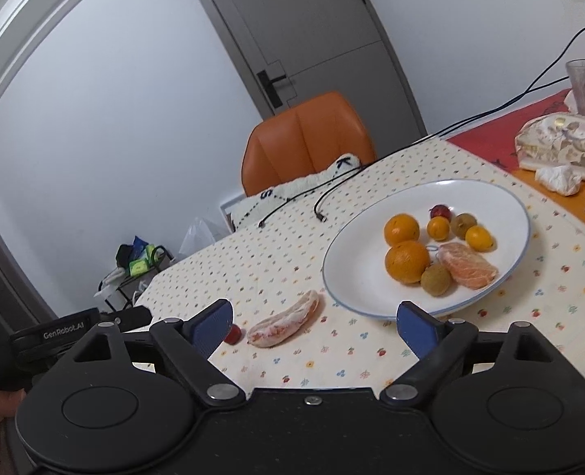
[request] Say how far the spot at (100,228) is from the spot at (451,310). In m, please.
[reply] 2.33
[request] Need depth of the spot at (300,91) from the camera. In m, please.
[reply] 1.61
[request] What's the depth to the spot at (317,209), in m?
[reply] 0.54
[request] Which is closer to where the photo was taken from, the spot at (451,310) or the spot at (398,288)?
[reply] spot at (451,310)
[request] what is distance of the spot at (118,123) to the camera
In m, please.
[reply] 1.63
